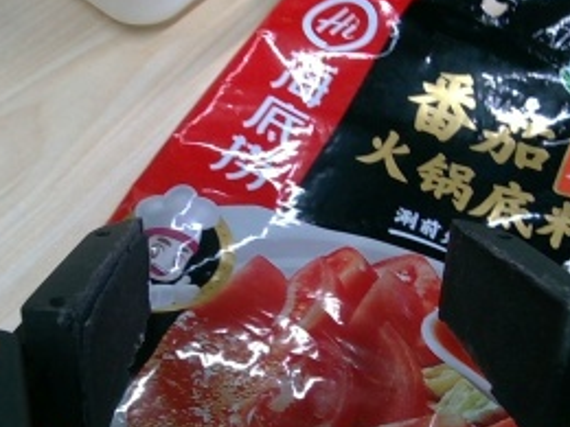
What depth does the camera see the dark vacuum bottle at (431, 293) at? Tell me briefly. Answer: I can't see the dark vacuum bottle here.
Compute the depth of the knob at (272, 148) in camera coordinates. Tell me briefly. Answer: I don't see the knob anywhere in the frame.
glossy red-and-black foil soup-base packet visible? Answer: Yes.
